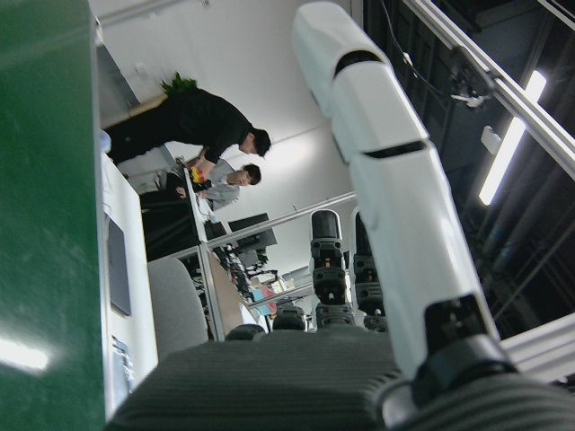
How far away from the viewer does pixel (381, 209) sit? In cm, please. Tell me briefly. Close to 9.4 cm.
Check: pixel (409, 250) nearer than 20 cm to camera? Yes
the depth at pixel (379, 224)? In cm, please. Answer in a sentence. Its depth is about 9.3 cm.
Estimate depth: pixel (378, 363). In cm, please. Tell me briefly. About 8.9 cm from the camera.
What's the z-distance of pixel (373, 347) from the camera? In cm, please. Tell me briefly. Estimated at 9.5 cm.
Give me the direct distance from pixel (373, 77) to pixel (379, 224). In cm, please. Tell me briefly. Looks like 4.1 cm.
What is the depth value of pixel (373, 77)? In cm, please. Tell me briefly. Close to 10.9 cm.
